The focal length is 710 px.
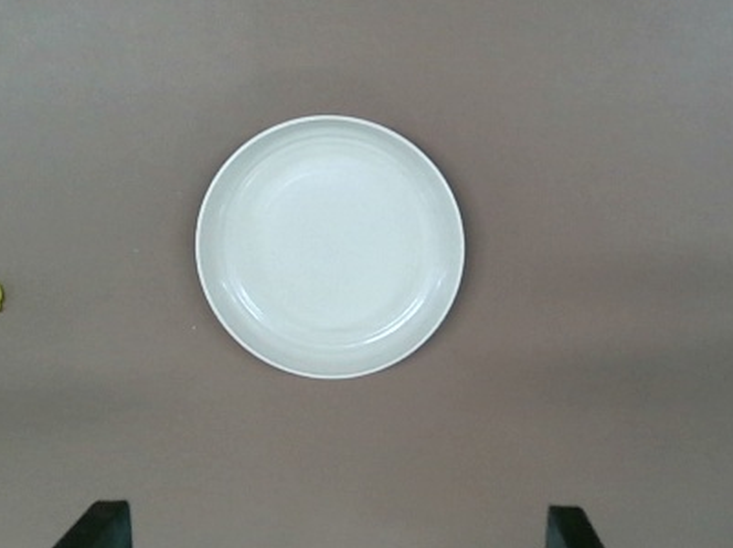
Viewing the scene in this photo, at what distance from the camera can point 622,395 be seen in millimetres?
564

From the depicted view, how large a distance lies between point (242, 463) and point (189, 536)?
0.084m

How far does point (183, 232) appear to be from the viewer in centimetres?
55.0

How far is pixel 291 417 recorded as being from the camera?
0.580 metres

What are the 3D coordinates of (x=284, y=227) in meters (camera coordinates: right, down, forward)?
(-0.062, -0.035, 0.539)

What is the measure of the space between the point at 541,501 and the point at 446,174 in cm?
28.4

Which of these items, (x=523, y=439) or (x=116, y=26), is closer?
(x=116, y=26)

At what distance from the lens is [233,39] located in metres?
0.516

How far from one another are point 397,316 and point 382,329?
0.050ft

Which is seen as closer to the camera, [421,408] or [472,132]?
[472,132]

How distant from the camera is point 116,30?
51.8 centimetres

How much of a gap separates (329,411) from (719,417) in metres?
0.317

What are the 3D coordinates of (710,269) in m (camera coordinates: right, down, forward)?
(0.268, -0.004, 0.540)

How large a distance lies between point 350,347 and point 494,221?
0.487ft

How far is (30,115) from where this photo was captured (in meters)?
0.534

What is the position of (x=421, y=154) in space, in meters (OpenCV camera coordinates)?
(0.040, -0.086, 0.507)

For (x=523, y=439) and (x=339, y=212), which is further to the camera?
(x=523, y=439)

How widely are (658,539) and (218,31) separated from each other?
0.542 meters

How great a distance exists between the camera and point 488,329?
1.826ft

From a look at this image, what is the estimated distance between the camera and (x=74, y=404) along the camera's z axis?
58.5 cm

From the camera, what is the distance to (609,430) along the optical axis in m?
0.571
